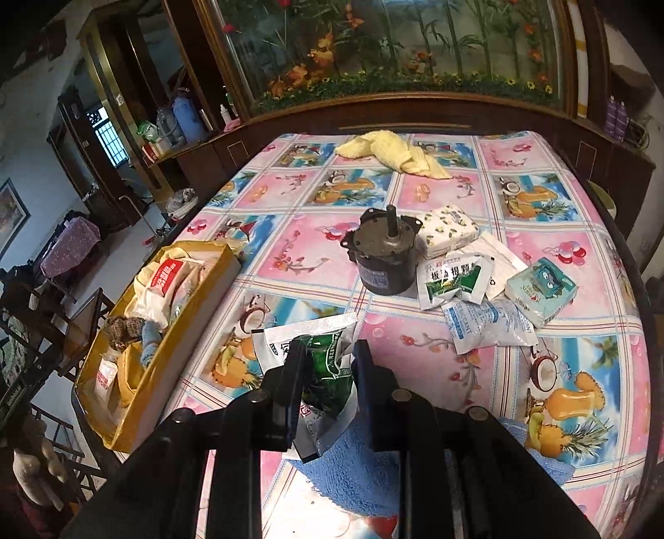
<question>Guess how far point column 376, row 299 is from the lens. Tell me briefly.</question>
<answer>The range from the camera to point column 376, row 299 is 252mm.</answer>
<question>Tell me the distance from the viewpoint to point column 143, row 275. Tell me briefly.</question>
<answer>In this image, the depth of point column 143, row 275 is roughly 316mm.</answer>
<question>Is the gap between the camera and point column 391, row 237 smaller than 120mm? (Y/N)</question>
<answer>N.</answer>
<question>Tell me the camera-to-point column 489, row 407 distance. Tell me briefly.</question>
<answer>From where the picture was taken, point column 489, row 407 is about 157mm away.</answer>
